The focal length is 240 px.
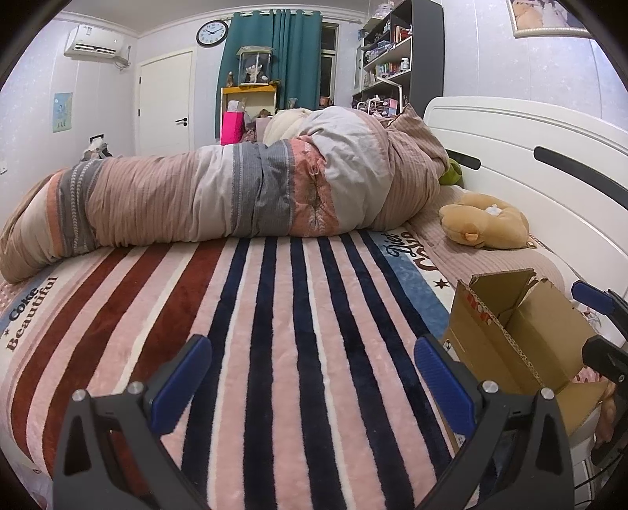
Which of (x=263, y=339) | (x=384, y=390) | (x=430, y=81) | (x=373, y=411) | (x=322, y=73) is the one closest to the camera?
(x=373, y=411)

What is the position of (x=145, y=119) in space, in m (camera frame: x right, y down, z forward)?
(-2.269, -1.968, 2.196)

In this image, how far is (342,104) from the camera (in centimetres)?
248.5

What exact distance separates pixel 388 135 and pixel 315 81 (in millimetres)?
2434

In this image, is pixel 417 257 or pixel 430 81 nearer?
pixel 417 257

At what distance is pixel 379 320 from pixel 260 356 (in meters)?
0.21

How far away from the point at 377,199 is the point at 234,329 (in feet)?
1.55

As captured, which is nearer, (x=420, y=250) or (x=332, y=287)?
(x=332, y=287)

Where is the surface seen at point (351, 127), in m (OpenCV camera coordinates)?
(0.098, -0.358, 0.544)

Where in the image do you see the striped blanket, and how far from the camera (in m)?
(274, 333), 0.370 m

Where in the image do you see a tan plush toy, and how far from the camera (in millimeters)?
(484, 225), 474 millimeters

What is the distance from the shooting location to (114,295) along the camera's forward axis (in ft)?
1.25

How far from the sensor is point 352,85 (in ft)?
7.68

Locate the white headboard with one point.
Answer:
(530,157)

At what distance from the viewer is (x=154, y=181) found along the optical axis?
0.47 meters

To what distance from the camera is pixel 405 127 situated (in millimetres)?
634

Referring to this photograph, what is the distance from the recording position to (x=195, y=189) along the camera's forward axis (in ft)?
1.69

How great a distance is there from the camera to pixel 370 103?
6.012 ft

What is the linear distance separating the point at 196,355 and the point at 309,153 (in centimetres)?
59.3

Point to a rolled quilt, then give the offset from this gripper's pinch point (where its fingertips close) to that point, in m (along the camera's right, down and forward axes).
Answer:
(235, 196), offset (-0.185, -0.201, 0.409)

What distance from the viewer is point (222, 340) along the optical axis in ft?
1.13
